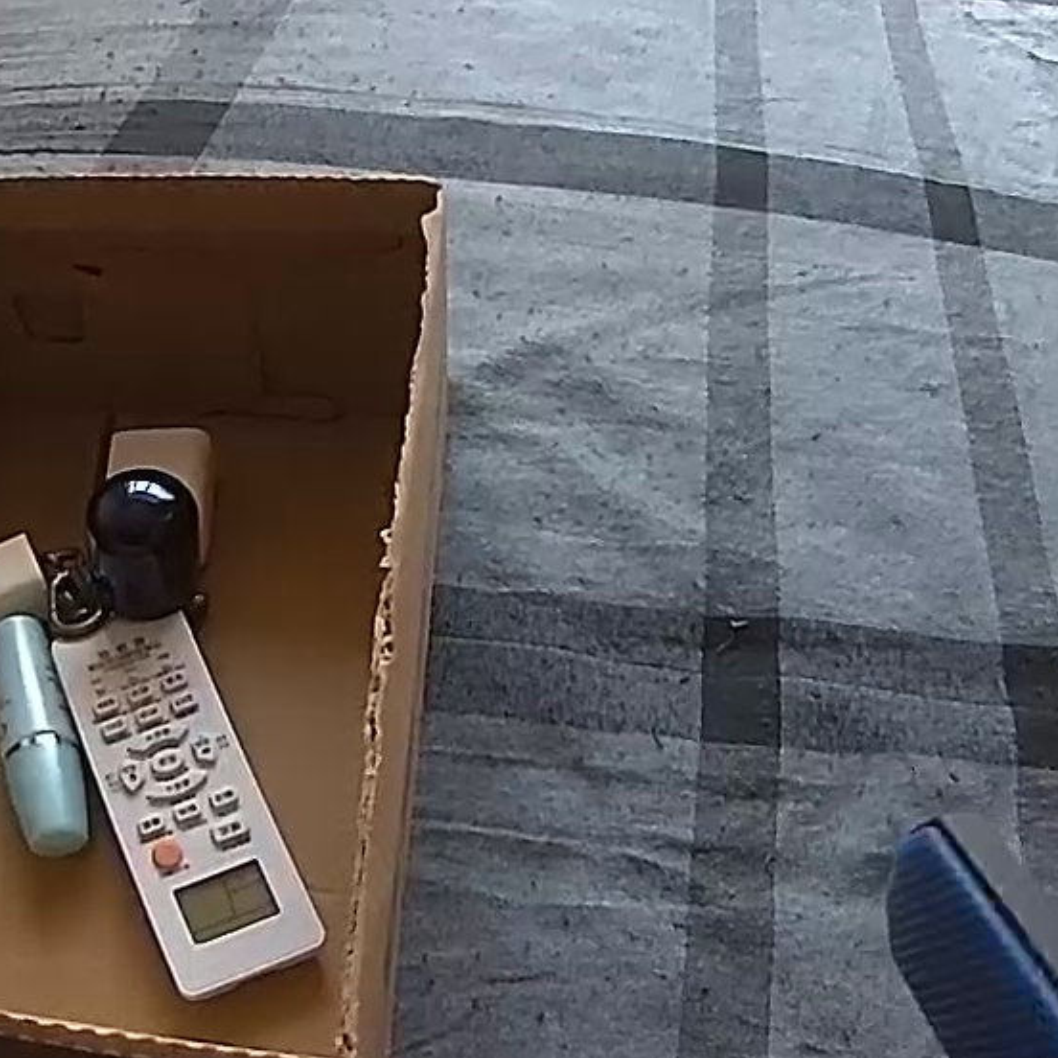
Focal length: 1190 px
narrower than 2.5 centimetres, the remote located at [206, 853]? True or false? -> False
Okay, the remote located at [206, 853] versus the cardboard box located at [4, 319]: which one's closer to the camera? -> remote
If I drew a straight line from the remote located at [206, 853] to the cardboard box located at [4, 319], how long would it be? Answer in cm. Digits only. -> 23.9
